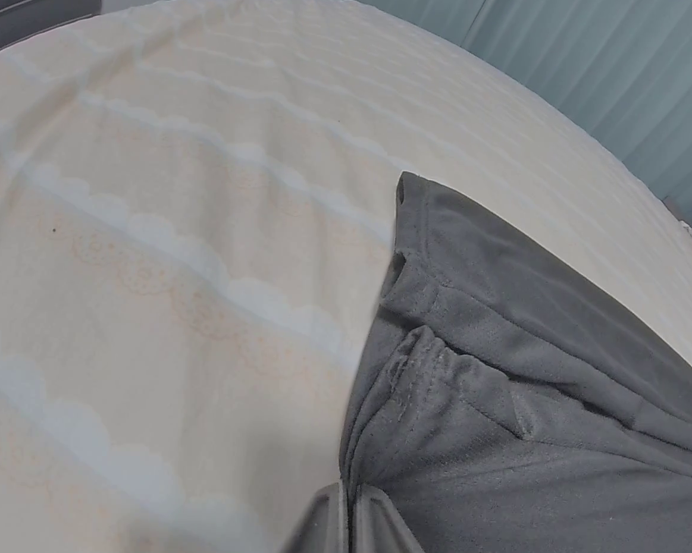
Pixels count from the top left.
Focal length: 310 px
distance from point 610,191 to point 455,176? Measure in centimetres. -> 50.8 cm.
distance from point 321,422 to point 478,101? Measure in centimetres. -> 53.7 cm.
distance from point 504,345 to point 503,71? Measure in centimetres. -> 157.3 cm.
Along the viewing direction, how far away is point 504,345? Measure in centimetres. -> 14.2 cm.
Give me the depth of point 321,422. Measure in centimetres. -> 9.8 cm.
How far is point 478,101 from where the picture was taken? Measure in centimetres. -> 45.5 cm.
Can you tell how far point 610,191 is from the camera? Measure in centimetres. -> 49.8 cm.
